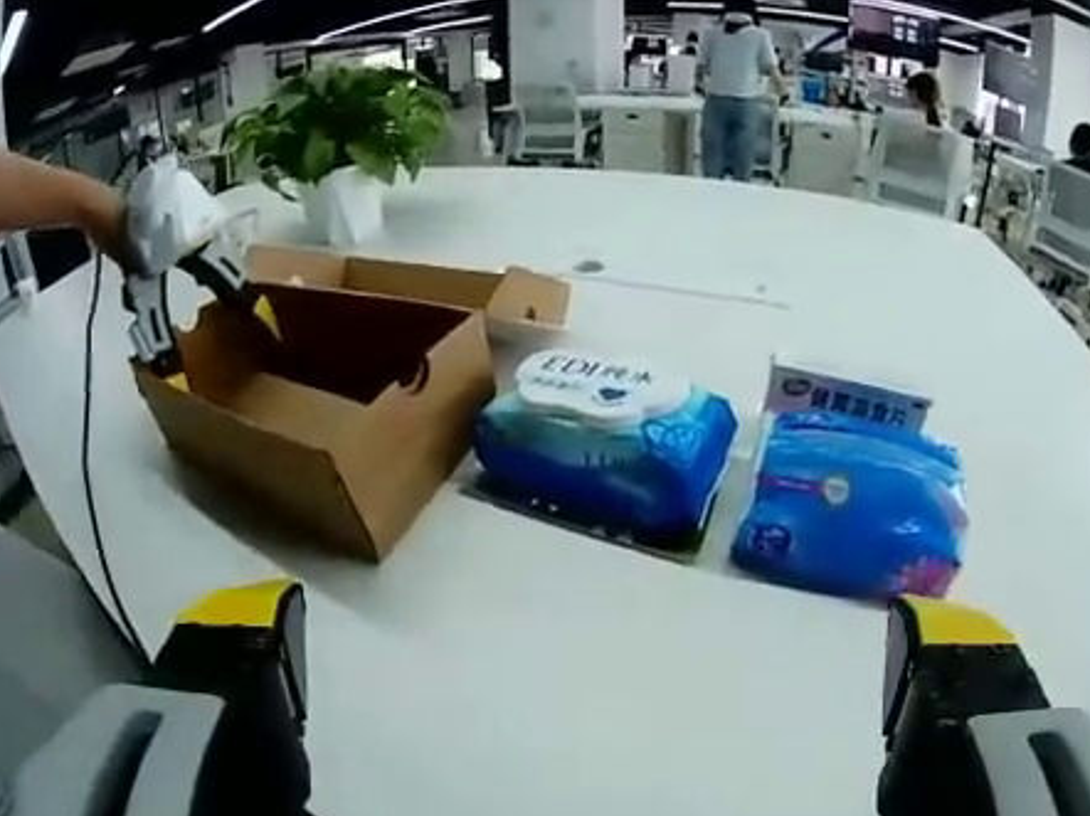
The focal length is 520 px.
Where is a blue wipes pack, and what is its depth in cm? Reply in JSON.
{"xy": [612, 447], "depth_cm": 28.0}
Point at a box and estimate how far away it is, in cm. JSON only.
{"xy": [361, 454], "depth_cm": 24.4}
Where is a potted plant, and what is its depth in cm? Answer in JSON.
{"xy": [334, 134], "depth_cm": 65.8}
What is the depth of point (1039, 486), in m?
0.287
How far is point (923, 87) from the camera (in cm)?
209.7
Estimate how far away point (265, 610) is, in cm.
8.1
